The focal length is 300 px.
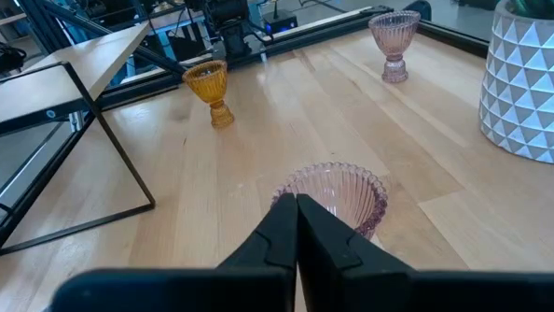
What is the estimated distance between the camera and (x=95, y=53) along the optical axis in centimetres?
45.6

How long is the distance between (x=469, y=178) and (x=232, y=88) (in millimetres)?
448

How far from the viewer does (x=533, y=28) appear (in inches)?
9.39

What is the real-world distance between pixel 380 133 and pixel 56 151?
0.552m

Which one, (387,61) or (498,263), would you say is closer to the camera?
(498,263)

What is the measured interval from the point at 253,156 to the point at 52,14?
0.540 metres

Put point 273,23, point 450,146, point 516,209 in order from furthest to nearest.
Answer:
point 273,23, point 450,146, point 516,209

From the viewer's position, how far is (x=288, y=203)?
0.096 metres

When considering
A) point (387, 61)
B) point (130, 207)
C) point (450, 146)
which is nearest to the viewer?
point (450, 146)

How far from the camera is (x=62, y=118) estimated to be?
0.284 m

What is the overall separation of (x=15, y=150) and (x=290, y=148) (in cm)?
47.8

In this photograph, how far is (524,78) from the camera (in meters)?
0.259

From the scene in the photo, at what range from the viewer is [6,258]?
34.5 cm

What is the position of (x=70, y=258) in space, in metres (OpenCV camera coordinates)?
(-0.225, 0.111, 0.320)

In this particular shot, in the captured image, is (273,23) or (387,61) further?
(273,23)

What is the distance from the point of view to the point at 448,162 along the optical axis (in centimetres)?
31.2

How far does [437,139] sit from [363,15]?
518 mm

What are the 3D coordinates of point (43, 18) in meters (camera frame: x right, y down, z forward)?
(-0.470, -0.277, 0.591)

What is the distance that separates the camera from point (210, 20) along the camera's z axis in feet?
2.130

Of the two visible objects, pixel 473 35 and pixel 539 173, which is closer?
pixel 539 173

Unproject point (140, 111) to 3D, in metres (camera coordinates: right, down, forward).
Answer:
(-0.287, -0.093, 0.627)

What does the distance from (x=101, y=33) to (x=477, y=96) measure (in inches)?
26.66

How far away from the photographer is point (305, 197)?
103 mm
